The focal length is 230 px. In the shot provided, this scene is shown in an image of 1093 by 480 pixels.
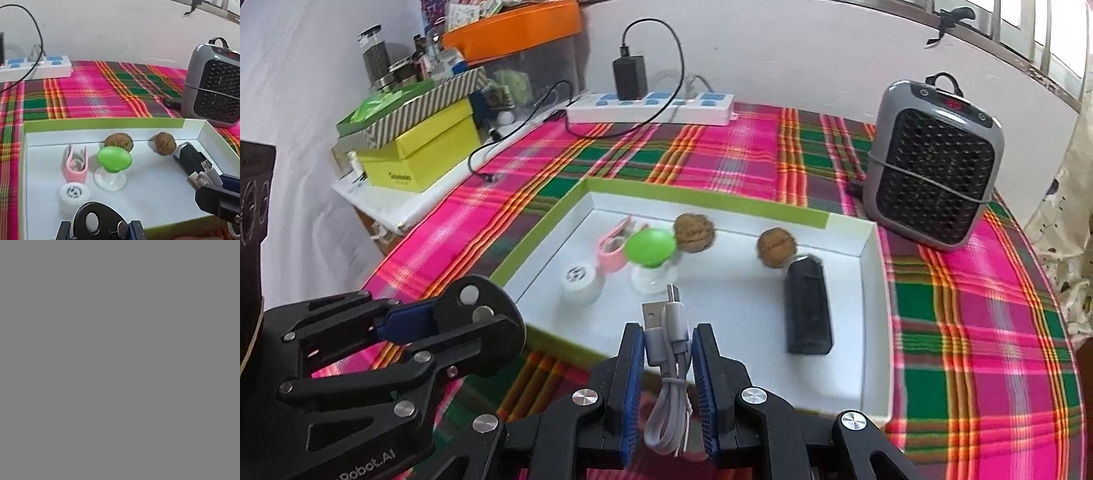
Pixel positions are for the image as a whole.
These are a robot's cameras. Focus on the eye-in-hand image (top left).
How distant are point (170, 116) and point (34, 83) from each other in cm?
24.9

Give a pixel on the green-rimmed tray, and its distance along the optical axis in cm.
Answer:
(152, 188), 22.6 cm

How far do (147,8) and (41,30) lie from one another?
10.93 inches

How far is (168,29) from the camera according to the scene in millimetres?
606

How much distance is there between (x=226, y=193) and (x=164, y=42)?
571mm

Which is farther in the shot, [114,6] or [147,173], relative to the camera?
[114,6]

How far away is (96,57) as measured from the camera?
1.985 feet

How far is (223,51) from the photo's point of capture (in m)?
0.317

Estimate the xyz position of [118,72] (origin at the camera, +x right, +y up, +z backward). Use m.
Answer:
(-0.002, 0.108, -0.513)

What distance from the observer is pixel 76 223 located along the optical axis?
0.307ft

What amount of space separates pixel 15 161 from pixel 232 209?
21.1 centimetres

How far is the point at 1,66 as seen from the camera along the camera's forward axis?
0.402 m

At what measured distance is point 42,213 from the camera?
176 millimetres

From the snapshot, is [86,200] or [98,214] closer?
[98,214]

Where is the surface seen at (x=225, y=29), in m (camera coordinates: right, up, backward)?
(0.332, 0.301, -0.631)

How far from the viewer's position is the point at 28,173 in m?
0.212

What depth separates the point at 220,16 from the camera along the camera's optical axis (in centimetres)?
61.0

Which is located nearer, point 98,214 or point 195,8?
point 98,214
